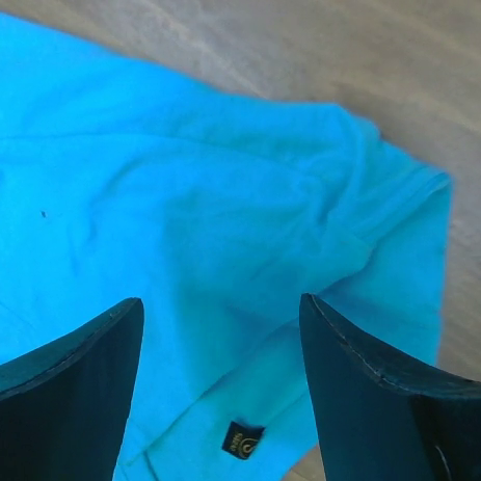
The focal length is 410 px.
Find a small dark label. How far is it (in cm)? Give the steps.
Position in the image: (240, 442)
Endpoints: (226, 433), (255, 445)
Apparent span = sqrt((255 - 226)^2 + (445 - 433)^2) = 31 px
True span: about 1.6 cm
Depth = focal length * true span / apparent span = 410 * 1.6 / 31 = 21.2 cm
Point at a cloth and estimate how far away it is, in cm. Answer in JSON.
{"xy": [79, 179], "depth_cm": 19.1}
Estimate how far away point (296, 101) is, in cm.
16.4
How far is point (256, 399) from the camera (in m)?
0.198
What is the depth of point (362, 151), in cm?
15.7
